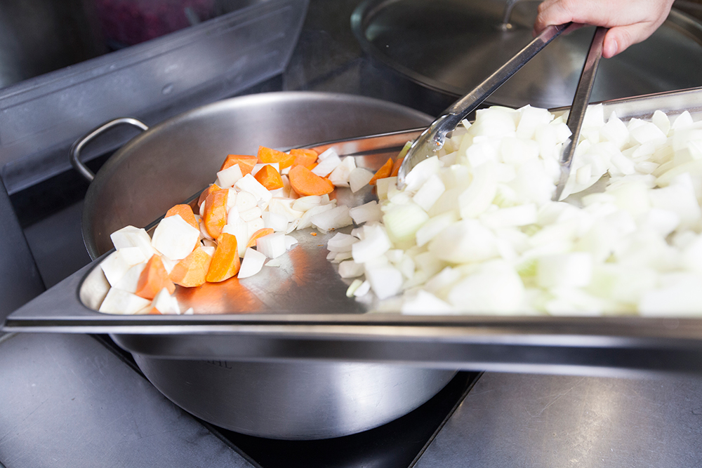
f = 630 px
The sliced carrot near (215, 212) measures 20 millimeters across.
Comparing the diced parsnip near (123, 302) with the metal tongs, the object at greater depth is the metal tongs.
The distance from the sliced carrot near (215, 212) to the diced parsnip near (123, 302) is 146 millimeters.
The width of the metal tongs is 126 millimeters.
